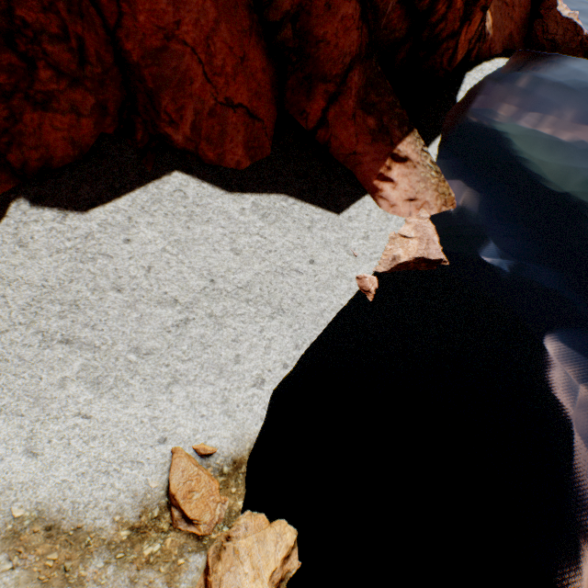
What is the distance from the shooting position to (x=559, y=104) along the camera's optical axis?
56.5 ft

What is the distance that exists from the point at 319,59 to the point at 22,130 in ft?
29.0

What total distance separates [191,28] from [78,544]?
1181cm

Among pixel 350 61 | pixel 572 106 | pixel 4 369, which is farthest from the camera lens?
pixel 572 106

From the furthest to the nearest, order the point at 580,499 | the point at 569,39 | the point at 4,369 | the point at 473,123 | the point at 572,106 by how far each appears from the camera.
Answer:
1. the point at 569,39
2. the point at 572,106
3. the point at 473,123
4. the point at 580,499
5. the point at 4,369

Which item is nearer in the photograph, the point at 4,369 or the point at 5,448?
the point at 5,448

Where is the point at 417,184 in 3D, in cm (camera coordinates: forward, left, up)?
(1126, -473, 420)

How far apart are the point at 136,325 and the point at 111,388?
4.70 ft

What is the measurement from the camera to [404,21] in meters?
13.6

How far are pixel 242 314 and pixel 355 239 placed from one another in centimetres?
469

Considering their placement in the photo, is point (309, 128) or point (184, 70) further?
point (309, 128)

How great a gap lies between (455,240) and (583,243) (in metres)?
5.27

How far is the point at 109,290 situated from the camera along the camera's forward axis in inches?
275

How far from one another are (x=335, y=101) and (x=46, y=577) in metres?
13.9

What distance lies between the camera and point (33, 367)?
6.18 meters

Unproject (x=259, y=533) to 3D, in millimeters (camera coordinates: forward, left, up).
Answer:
(5750, 674, -4681)

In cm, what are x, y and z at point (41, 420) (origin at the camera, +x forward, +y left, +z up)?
(588, 504, -253)

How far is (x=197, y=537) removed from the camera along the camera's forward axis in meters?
5.79

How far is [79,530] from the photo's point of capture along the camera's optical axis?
532 cm

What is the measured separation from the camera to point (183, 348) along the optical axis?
7.09 metres

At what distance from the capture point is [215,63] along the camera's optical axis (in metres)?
8.34

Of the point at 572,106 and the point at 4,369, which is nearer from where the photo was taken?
the point at 4,369

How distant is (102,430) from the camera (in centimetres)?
605
